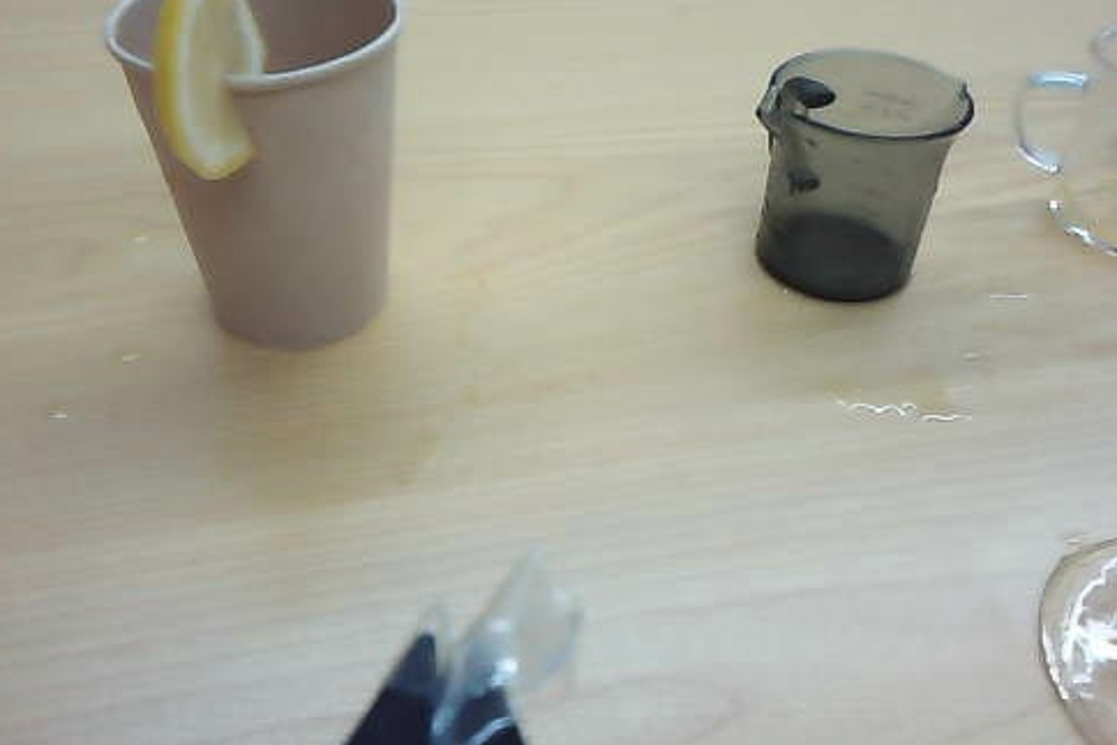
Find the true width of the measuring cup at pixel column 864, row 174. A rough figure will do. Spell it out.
fifty millimetres
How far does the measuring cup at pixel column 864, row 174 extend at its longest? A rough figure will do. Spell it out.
eighty-one millimetres
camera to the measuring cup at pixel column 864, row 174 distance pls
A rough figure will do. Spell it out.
three hundred one millimetres
